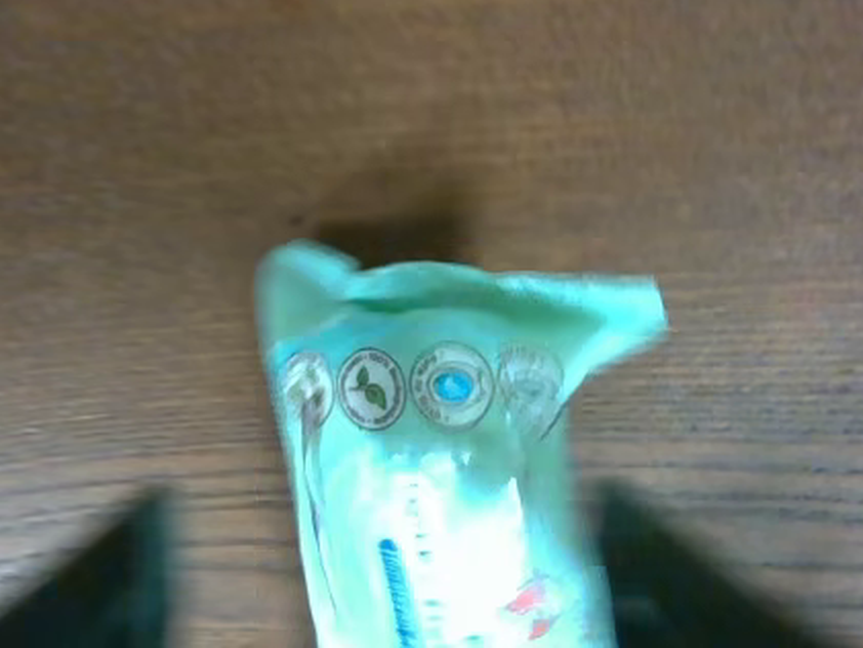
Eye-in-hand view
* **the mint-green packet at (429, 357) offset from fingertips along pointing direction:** 0.019 m
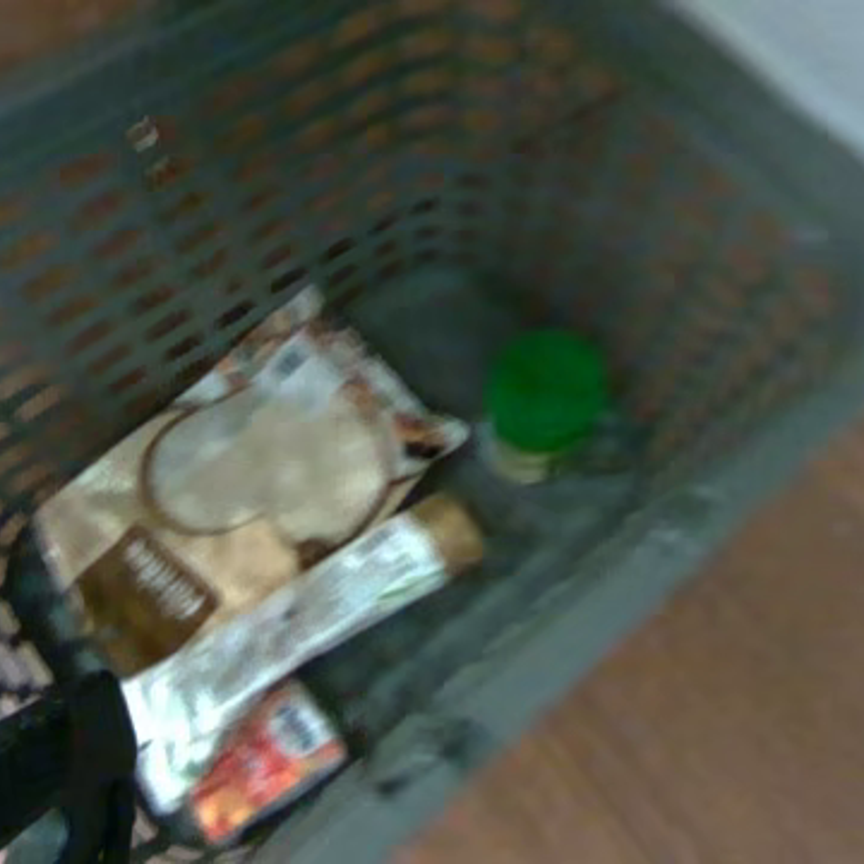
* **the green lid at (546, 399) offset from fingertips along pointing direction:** 0.331 m
